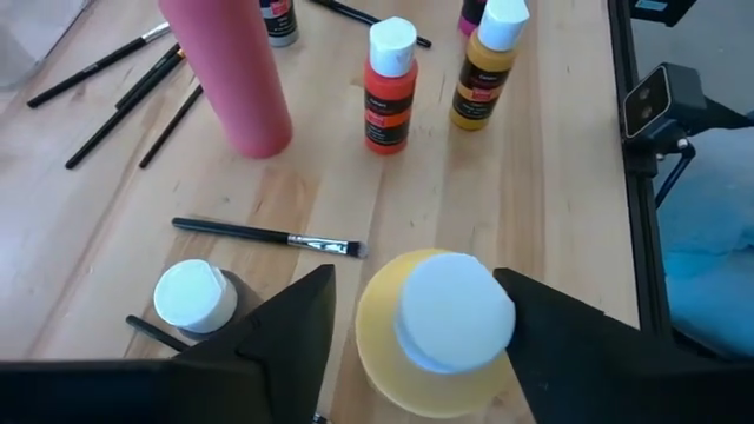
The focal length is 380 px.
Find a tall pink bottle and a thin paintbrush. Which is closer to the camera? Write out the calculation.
Tall pink bottle: at (230, 71), depth ≈ 21.5 cm
Thin paintbrush: at (265, 237), depth ≈ 26.2 cm
Compare the depths: 21.5 < 26.2
Closer: tall pink bottle
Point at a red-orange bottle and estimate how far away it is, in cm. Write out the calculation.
Pixel: (389, 85)
Edge pixels: (363, 85), (415, 85)
Apparent span = 415 - 363 = 52 px
Physical span ≈ 3.3 cm
Distance = focal length * physical span / apparent span = 380 * 3.3 / 52 = 24.1 cm
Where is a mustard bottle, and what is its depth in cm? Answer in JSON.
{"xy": [485, 66], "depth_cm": 24.9}
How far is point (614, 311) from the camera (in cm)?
25.6
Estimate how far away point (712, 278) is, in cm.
39.7
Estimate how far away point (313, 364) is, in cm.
8.4
